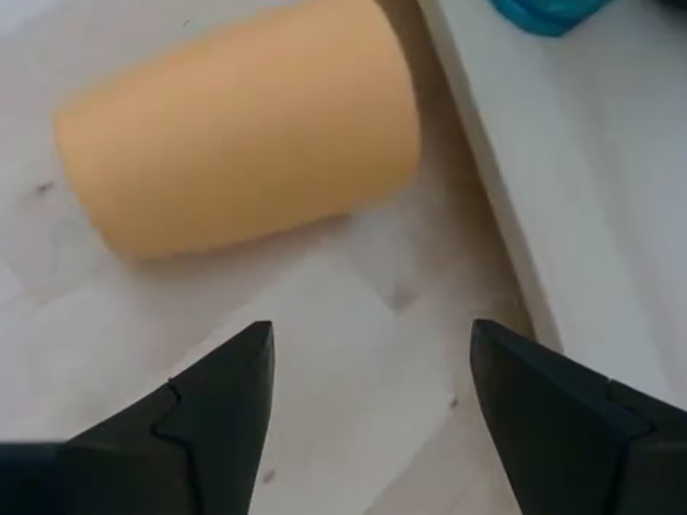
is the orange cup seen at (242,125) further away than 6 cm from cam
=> Yes
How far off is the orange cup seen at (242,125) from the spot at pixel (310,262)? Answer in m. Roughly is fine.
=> 0.08 m
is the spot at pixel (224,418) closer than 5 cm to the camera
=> No
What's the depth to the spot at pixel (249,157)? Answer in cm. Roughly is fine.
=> 14 cm
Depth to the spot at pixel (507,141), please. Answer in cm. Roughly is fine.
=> 19 cm
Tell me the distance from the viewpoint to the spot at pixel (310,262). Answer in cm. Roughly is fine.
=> 20 cm
